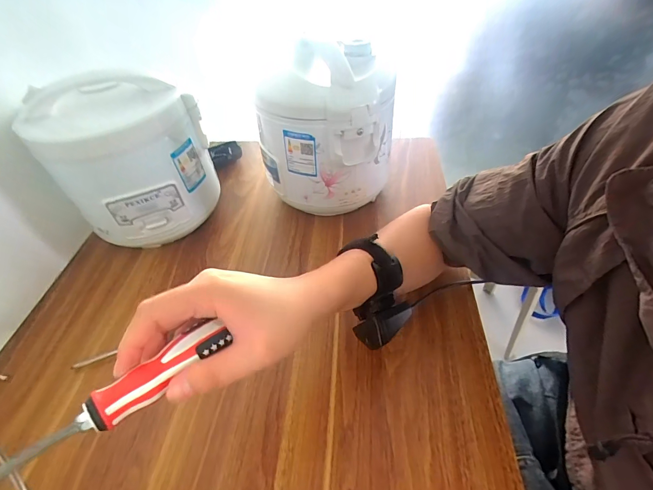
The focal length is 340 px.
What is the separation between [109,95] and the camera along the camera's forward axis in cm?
47.3

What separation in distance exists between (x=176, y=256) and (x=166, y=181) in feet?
0.413

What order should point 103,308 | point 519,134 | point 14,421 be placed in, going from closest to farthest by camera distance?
point 14,421 → point 103,308 → point 519,134

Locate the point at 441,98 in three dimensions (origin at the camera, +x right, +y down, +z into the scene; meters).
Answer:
(0.429, -0.545, 1.274)

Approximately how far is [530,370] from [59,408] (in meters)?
0.615

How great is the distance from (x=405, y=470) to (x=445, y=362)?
0.391 feet

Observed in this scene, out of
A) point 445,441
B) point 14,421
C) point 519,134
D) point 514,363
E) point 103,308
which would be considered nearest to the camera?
point 445,441

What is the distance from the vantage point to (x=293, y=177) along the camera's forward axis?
51.0 cm

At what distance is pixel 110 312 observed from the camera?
47.6 centimetres

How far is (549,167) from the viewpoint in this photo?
0.300m

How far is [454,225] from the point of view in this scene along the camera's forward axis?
373 millimetres

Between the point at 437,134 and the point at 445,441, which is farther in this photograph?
the point at 437,134

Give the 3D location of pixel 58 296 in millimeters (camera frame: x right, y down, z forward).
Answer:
(-391, 74, 499)

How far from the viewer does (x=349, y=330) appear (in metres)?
0.421

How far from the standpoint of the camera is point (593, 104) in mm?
1351

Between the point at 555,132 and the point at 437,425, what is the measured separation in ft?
5.140

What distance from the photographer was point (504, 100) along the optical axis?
130.2 centimetres

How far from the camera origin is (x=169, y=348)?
23.6 cm

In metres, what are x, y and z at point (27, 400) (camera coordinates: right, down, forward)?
(-0.337, 0.175, 0.386)

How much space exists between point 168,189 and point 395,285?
13.31 inches

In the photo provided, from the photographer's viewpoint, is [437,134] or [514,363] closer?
[514,363]

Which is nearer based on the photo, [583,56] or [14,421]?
[14,421]

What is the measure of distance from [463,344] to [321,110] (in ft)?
1.065
